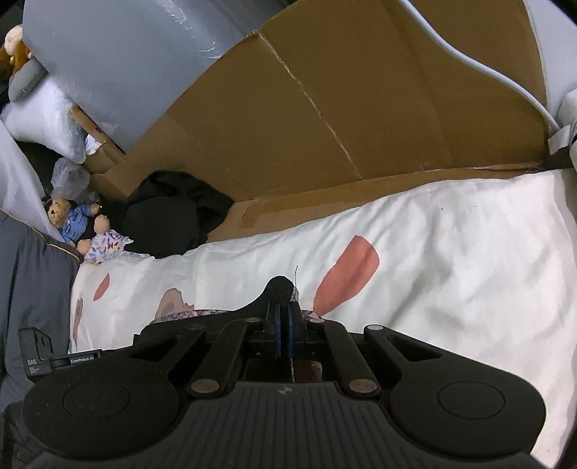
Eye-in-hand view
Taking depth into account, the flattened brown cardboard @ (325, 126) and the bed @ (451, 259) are 18.9cm apart.
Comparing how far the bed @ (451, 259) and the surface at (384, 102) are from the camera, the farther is the surface at (384, 102).
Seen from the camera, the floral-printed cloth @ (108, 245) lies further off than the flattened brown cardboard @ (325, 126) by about 42.2cm.
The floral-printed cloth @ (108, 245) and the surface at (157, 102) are 49.7cm apart.
